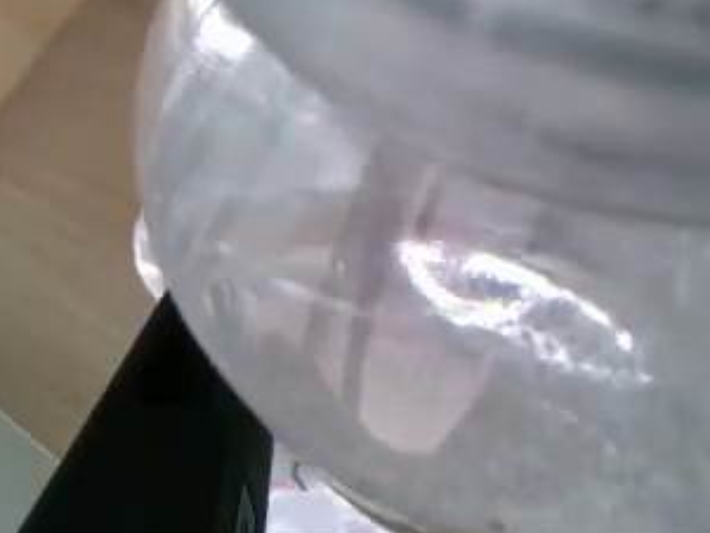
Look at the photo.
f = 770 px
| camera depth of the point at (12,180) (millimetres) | 647 |
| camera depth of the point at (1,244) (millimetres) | 618 |
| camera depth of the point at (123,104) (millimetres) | 633 |
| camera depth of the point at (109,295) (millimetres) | 544 |
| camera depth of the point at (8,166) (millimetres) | 658 |
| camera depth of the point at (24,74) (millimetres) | 701 |
